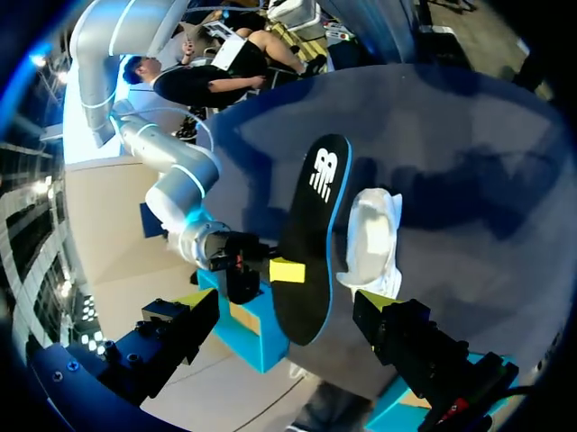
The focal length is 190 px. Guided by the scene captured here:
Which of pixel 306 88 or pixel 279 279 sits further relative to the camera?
pixel 306 88

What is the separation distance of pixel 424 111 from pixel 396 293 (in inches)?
15.43

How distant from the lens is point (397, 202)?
0.32 m

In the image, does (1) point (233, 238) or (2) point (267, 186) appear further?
(2) point (267, 186)

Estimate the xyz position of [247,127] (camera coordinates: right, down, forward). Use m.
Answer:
(-0.135, -0.319, 0.590)

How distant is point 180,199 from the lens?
328 mm

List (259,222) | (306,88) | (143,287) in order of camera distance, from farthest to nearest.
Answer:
(143,287), (259,222), (306,88)

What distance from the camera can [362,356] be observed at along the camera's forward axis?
41.5 centimetres

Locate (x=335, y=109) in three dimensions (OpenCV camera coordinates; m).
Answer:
(0.117, -0.265, 0.389)

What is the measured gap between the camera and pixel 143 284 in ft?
6.14

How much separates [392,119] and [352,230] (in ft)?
0.83

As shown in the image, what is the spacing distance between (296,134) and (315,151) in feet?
0.99

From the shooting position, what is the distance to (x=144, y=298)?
1777mm

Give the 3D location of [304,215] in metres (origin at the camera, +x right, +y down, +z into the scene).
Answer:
(0.019, -0.005, 0.211)

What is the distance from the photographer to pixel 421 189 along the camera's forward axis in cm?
30.2

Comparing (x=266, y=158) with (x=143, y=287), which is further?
(x=143, y=287)

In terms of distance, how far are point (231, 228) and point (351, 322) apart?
1.757 ft

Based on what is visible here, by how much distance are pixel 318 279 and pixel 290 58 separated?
4.461 ft

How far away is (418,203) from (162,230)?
176.5cm

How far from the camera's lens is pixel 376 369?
386 mm

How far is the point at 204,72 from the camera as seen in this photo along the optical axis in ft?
2.85

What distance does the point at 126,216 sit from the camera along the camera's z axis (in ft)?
5.31

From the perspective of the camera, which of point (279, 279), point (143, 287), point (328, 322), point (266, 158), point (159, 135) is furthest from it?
point (143, 287)
